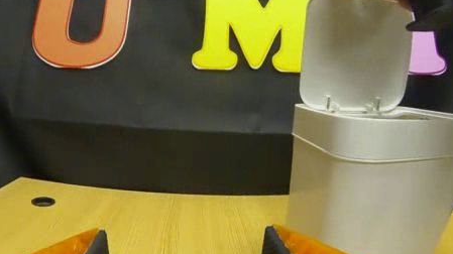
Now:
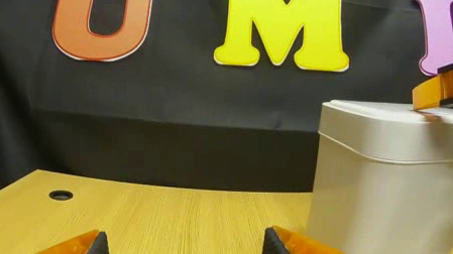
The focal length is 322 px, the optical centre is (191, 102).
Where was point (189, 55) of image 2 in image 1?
[167, 61]
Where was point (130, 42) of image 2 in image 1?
[109, 49]
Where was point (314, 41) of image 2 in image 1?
[292, 44]
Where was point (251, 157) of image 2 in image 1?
[232, 161]
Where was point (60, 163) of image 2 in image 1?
[41, 170]
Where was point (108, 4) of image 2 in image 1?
[87, 11]
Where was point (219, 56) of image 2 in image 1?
[197, 61]
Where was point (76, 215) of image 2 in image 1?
[58, 220]
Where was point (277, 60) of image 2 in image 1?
[255, 64]
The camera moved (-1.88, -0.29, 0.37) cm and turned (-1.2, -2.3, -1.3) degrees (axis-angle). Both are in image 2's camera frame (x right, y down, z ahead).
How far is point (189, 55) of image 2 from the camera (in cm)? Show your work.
In image 1: (167, 61)
Lens distortion: too large to triangulate
Estimated depth ≈ 75.9 cm
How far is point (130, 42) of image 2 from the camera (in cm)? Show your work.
In image 1: (109, 49)
Lens distortion: too large to triangulate
Estimated depth ≈ 76.9 cm
